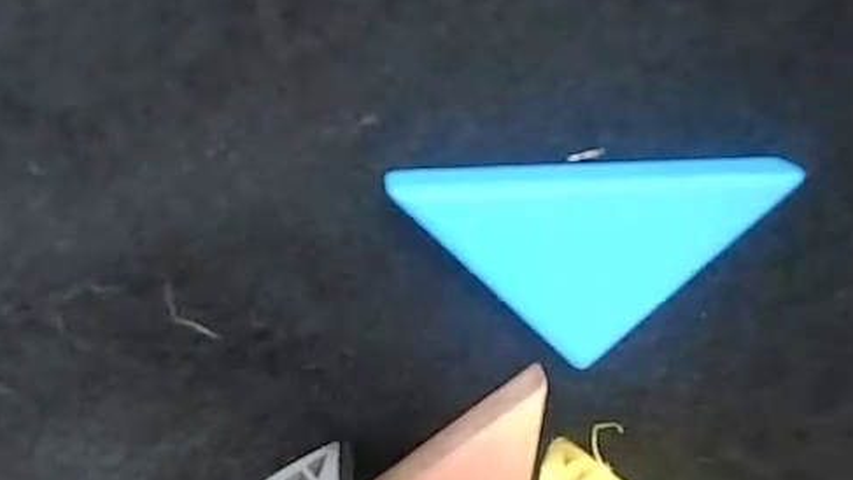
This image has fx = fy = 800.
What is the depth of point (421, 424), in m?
0.127
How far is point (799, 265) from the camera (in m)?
0.114
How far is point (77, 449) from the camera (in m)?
0.131
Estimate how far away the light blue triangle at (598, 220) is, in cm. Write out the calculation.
True size: about 2.8 cm
Opposite edges: (591, 151), (611, 346)
Size in the image = sqrt((611 - 591)^2 + (346 - 151)^2) = 196 px
Distance = focal length * true size / size in the image = 800 * 2.8 / 196 = 11.4 cm
